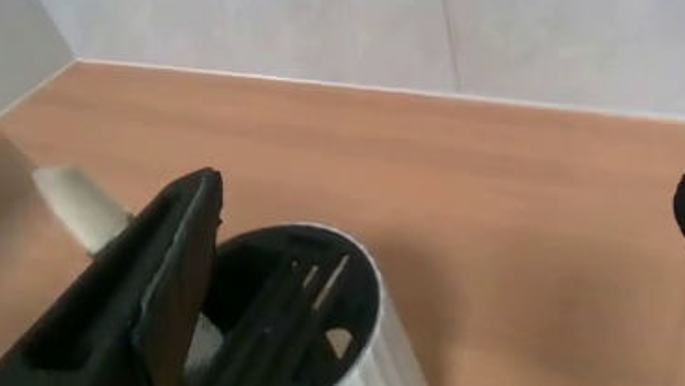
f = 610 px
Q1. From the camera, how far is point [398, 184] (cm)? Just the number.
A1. 75.5

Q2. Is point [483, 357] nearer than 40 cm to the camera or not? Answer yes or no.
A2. No.

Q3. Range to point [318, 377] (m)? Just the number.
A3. 0.333

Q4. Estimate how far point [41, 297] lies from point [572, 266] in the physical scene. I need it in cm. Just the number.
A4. 61.2

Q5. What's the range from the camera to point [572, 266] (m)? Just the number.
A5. 0.585

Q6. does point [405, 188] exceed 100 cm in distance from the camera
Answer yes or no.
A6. No.

